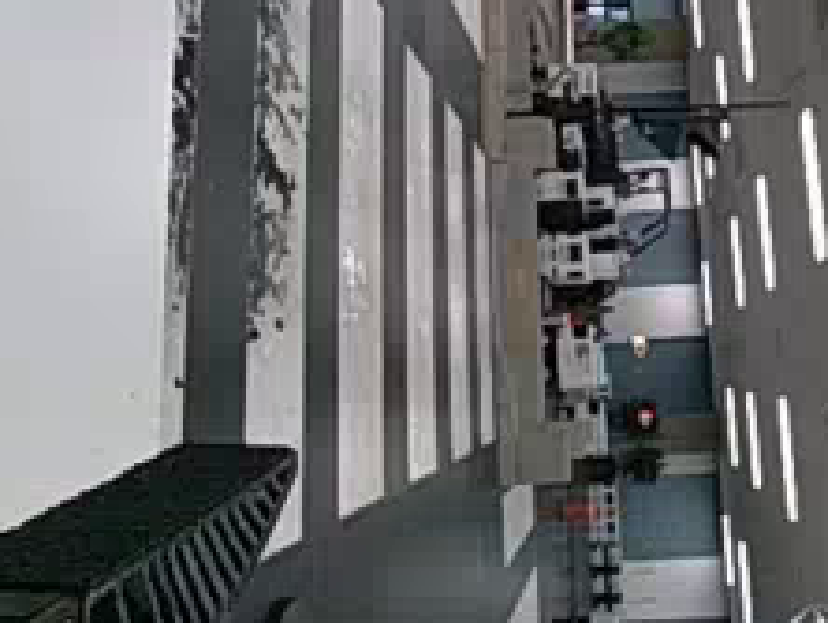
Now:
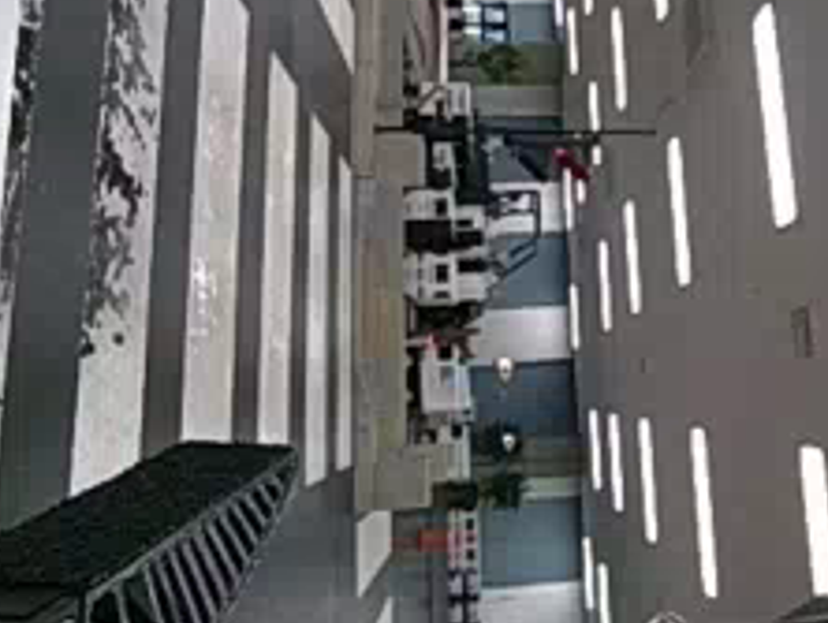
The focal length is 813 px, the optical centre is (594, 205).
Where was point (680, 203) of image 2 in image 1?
[815, 176]
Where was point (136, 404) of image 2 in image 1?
[297, 385]
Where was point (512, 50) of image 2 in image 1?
[637, 27]
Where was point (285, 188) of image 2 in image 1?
[423, 176]
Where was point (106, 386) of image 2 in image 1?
[271, 368]
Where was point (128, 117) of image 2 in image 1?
[279, 116]
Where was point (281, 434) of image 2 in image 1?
[428, 412]
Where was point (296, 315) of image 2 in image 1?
[438, 297]
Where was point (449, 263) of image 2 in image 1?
[581, 242]
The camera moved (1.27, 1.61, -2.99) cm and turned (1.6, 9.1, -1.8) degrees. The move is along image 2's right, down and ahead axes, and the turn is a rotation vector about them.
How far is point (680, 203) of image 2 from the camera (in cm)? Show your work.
Same point in image 1: (815, 176)
Lens distortion: small
Without the rotation = (815, 176) rotated by (-1.6, -9.1, 1.8) degrees = (681, 204)
Disparity in x = 681 − 680 = 1 px, too small to triangulate
Depth by eye ≈ 685.9 cm
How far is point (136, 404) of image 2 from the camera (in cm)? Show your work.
Same point in image 1: (297, 385)
Lens distortion: small
Without the rotation = (297, 385) rotated by (-1.6, -9.1, 1.8) degrees = (131, 411)
Disparity in y = 411 − 404 = 7 px, too small to triangulate
Depth by eye ≈ 246.8 cm
